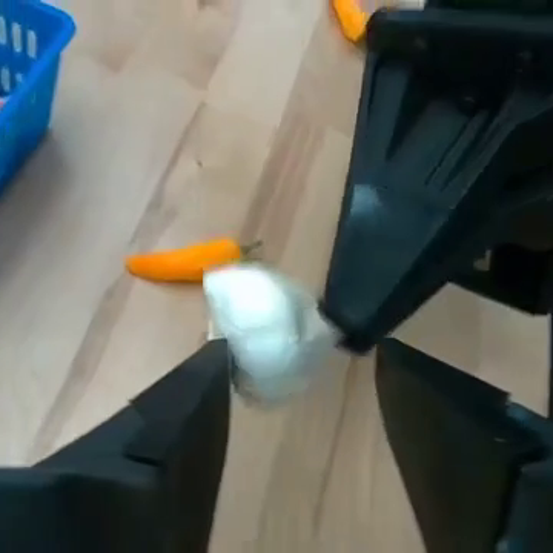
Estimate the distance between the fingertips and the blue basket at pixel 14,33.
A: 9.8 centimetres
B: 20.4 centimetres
B

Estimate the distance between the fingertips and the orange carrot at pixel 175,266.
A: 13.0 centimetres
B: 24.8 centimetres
A

